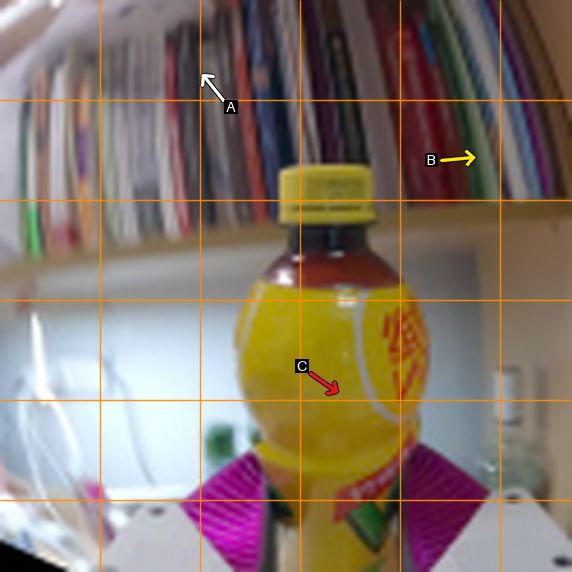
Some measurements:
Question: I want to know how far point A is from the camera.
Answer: Around 14.8 inches.

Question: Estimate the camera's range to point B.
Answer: I'd estimate 13.8 inches.

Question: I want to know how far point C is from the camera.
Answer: Close to 3.4 inches.

